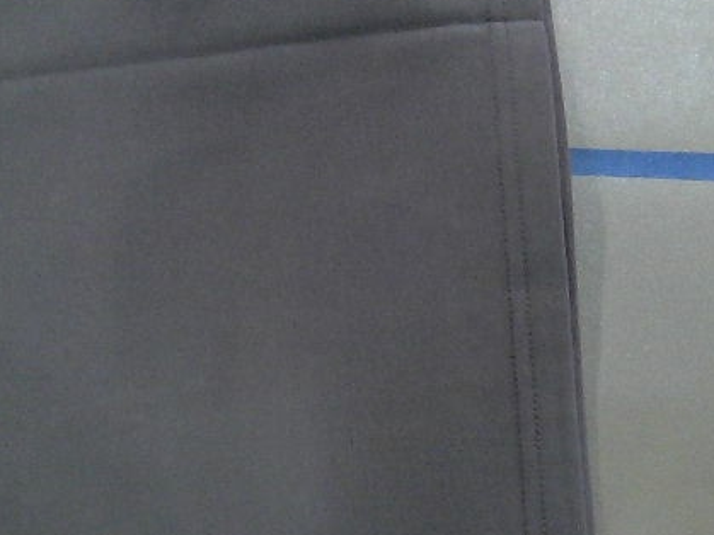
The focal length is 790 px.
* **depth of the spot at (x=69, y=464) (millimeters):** 299
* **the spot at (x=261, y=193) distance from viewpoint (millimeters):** 299
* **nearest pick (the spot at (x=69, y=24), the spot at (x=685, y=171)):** spot at (x=685, y=171)
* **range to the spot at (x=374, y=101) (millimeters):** 295
